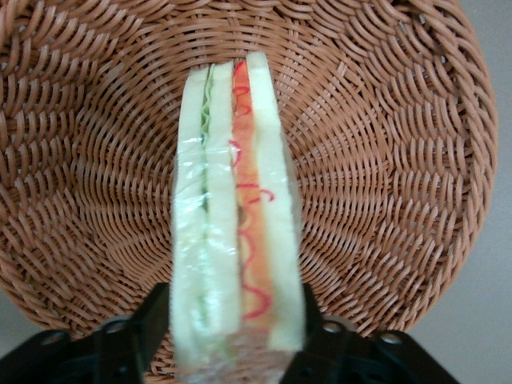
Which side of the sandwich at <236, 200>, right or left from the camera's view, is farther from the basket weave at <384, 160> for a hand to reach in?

Left

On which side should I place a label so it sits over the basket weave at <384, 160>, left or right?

Right

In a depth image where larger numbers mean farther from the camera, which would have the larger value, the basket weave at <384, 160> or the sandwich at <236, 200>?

The basket weave

